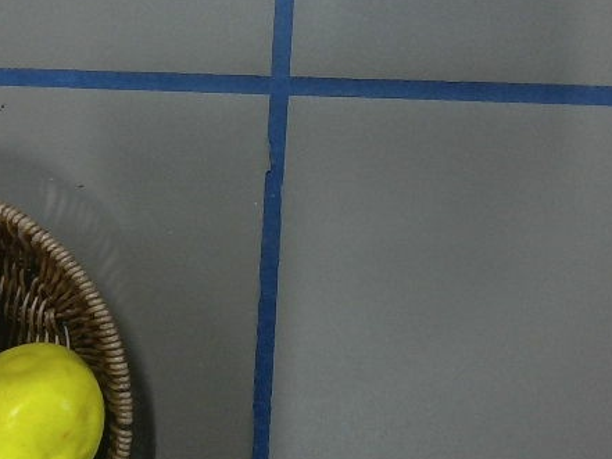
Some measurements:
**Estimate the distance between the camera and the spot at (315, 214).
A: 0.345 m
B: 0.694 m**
A

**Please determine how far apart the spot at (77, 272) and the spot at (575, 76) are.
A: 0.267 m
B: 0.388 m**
A

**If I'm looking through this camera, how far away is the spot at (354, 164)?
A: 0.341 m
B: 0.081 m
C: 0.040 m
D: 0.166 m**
A

